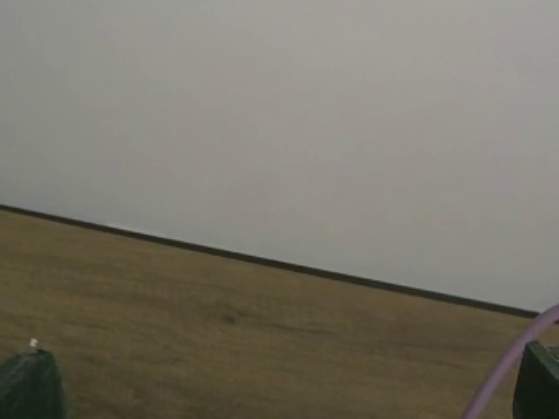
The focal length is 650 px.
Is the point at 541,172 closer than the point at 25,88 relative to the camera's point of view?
No

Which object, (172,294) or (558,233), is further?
(558,233)

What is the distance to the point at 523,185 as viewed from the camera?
2.357 feet

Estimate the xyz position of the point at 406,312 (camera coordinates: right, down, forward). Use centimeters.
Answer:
(13.9, 11.2, 71.8)

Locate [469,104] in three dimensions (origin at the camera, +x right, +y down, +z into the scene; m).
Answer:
(0.196, -0.108, 0.658)

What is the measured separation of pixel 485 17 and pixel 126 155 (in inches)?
15.10

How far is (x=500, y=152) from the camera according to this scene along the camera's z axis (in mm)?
693

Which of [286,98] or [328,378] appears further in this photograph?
[286,98]

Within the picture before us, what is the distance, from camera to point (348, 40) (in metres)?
0.61

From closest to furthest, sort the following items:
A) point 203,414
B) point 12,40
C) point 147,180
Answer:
point 203,414
point 12,40
point 147,180

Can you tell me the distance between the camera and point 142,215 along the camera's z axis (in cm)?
70.5

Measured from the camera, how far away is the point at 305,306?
0.68 meters

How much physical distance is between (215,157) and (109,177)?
112 millimetres

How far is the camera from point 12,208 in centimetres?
68.5

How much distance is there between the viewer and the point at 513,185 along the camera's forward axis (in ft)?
2.35

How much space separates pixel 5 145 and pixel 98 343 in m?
0.23

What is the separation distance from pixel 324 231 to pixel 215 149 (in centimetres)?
15.9

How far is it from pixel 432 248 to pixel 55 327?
0.42 meters

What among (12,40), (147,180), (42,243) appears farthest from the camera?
(147,180)

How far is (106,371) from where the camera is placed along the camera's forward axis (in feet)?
1.75

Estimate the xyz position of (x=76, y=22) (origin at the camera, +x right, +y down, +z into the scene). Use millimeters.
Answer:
(-187, -173, 584)

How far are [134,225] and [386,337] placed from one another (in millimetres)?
293

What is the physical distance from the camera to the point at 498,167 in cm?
70.2
